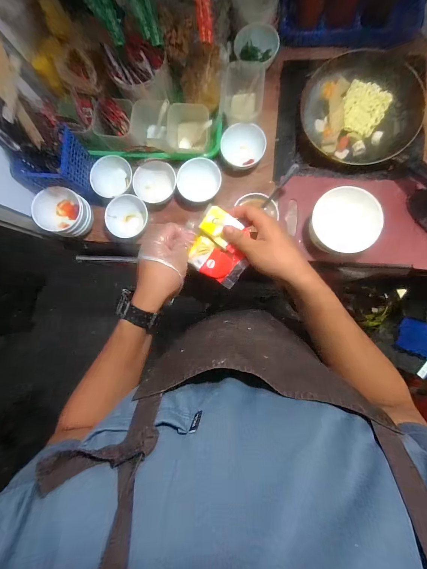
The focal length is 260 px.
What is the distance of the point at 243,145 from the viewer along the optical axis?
575 millimetres

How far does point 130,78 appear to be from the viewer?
49.9 centimetres

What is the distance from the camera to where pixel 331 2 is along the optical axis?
557 millimetres

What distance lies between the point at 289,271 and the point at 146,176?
38.4 centimetres

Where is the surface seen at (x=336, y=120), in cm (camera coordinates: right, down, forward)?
(25.8, -34.6, 54.5)

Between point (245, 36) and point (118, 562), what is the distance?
82.8 centimetres

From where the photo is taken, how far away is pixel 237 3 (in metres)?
0.547

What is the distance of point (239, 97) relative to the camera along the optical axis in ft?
1.880

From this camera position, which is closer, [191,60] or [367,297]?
[191,60]

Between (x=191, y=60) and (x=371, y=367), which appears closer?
(x=371, y=367)

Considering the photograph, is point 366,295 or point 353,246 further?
point 366,295

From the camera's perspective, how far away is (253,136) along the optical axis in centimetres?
56.3

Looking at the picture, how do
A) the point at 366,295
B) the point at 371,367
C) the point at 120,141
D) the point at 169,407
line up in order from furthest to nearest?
the point at 366,295
the point at 120,141
the point at 371,367
the point at 169,407

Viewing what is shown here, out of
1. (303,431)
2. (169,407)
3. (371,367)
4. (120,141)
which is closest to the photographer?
(303,431)

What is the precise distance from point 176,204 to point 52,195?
259 mm

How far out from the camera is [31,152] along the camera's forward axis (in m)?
0.473

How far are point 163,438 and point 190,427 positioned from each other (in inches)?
0.87

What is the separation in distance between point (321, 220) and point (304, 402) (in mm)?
367

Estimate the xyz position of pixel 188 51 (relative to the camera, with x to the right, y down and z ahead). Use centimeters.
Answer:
(-5.1, -46.9, 51.9)

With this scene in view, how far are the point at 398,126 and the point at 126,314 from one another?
0.672 m

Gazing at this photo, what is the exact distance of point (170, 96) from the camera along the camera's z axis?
575 millimetres

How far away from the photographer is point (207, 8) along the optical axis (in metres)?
0.373

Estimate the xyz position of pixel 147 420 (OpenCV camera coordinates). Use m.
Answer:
(-0.055, 0.114, 0.216)
